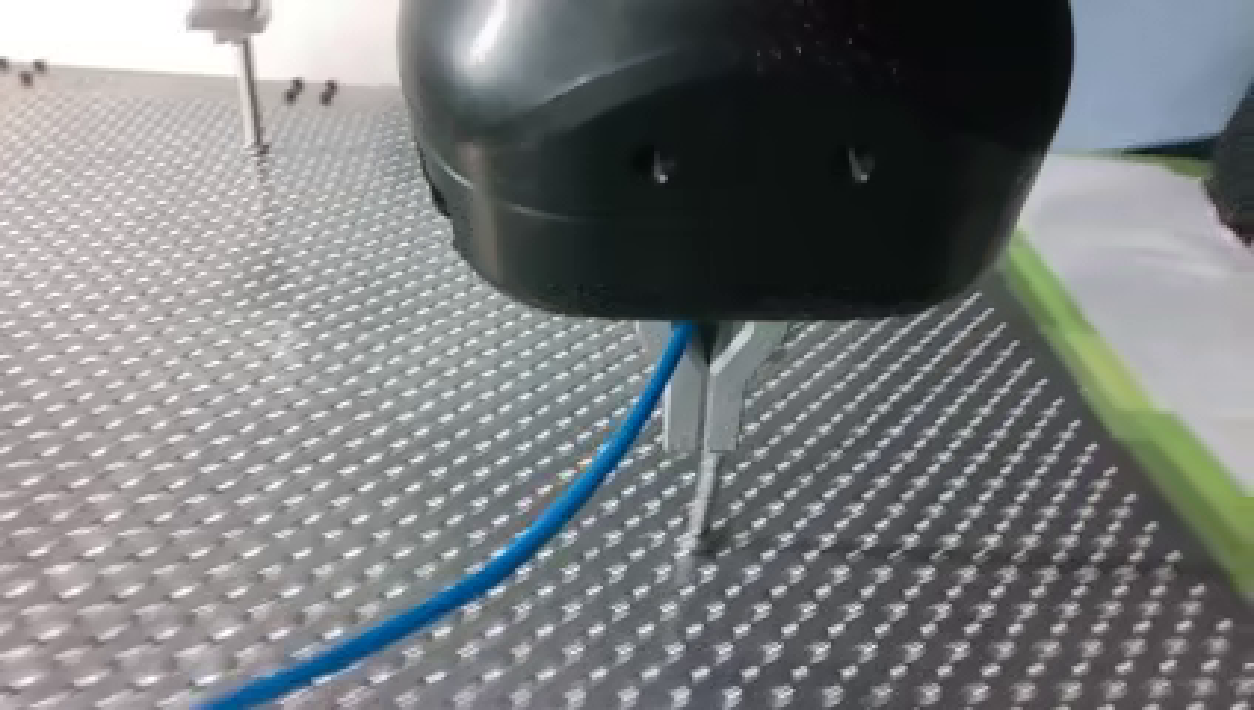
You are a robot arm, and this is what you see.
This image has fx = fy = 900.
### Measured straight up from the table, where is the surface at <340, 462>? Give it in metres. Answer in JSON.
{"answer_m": 0.000}

